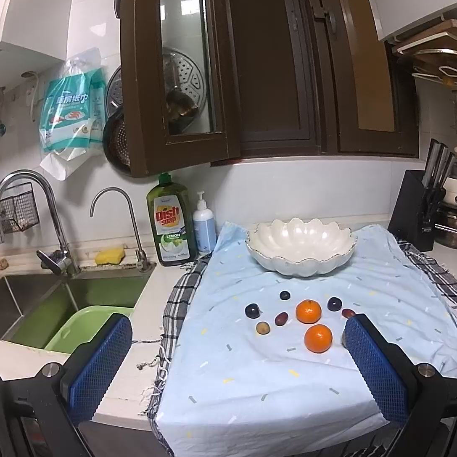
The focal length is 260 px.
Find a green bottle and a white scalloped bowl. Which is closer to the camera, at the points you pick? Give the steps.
Green bottle: pixel (170, 215), depth ≈ 64.8 cm
White scalloped bowl: pixel (294, 249), depth ≈ 71.9 cm
Comparison: 64.8 < 71.9
Closer to the camera: green bottle
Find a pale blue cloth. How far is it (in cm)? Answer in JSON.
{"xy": [242, 394], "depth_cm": 30.4}
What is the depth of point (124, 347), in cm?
10.0
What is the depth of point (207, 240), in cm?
72.4
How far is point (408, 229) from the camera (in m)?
0.654
